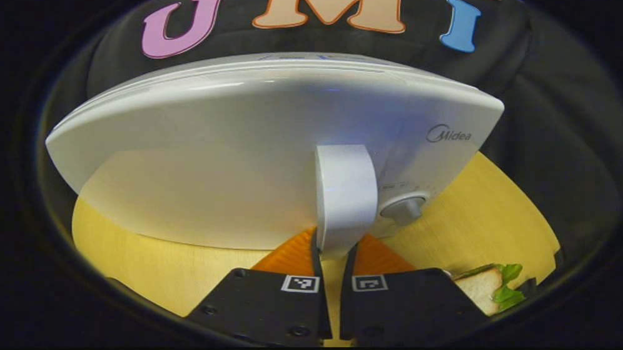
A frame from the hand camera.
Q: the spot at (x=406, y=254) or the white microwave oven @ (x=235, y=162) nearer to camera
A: The white microwave oven @ (x=235, y=162)
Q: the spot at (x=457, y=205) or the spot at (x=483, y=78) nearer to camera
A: The spot at (x=457, y=205)
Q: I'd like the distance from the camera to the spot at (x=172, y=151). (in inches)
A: Around 3.6 inches
